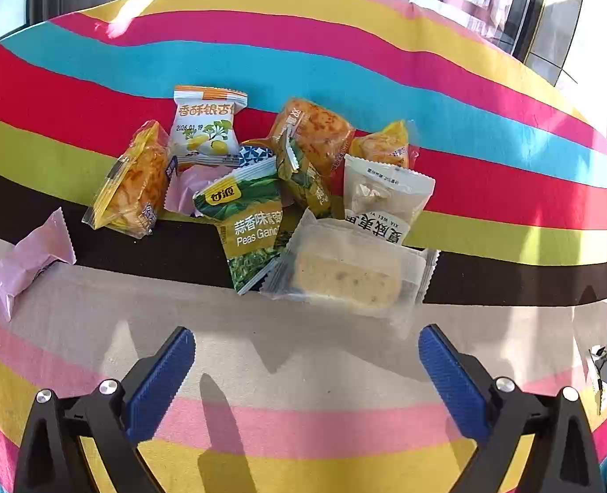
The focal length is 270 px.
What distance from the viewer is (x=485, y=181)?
218mm

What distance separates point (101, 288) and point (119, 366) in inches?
1.95

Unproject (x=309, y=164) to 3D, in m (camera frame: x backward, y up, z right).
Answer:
(-0.164, 0.051, 0.003)

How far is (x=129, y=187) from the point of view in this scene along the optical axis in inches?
5.05

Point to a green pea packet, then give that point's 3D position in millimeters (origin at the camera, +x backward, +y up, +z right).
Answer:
(252, 232), at (-139, 7, -27)

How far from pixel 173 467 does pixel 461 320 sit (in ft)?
0.569

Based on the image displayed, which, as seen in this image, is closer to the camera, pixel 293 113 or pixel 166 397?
pixel 166 397

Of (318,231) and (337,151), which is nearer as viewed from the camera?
(318,231)

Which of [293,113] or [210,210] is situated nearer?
[210,210]

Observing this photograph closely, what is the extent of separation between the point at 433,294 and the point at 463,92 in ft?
0.704

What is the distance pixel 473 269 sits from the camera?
172mm

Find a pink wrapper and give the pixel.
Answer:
(26, 258)

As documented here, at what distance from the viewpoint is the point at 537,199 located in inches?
8.27

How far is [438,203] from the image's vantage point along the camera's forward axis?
0.686 ft

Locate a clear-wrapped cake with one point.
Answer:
(344, 271)

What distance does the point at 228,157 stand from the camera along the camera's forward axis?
186mm

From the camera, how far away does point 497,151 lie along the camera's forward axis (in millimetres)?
221

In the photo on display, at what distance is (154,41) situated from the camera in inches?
6.93

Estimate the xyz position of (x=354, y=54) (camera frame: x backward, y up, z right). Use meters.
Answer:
(-0.200, 0.174, 0.045)

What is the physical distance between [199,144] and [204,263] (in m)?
0.087
